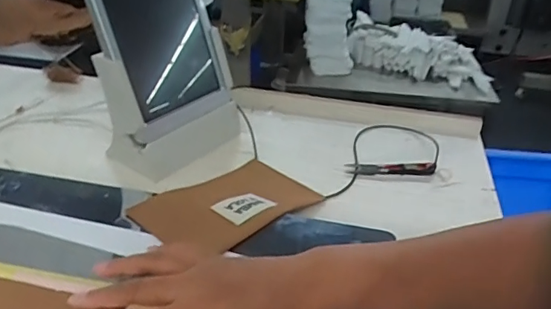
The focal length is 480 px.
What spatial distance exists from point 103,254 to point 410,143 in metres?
0.410

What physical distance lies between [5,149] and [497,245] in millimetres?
544

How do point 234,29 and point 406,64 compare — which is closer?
point 406,64

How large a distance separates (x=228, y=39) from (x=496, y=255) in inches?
69.94

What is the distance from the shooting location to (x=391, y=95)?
5.293ft

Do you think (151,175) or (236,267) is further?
(151,175)

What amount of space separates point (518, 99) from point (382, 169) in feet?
7.331

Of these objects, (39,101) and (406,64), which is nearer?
(39,101)

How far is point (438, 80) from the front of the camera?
1.664m

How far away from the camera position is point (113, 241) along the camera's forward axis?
17.13 inches

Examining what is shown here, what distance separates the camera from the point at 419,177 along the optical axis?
22.42 inches

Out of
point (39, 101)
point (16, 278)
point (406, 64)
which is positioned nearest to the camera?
point (16, 278)

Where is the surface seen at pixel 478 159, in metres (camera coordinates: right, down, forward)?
(0.282, 0.006, 0.672)

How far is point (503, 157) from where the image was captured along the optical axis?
700 mm

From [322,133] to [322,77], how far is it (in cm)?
110.1

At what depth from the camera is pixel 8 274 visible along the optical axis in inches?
15.56

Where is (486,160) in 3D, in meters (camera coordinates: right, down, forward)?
(0.293, 0.008, 0.674)

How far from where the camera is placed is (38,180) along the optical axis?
1.669ft

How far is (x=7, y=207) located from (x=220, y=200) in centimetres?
20.3

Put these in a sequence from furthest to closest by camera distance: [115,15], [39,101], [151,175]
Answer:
[39,101] > [115,15] > [151,175]

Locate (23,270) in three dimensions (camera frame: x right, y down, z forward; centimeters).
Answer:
(-20.8, 9.6, 40.0)

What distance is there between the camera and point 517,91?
2565 millimetres

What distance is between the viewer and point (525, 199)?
733 millimetres
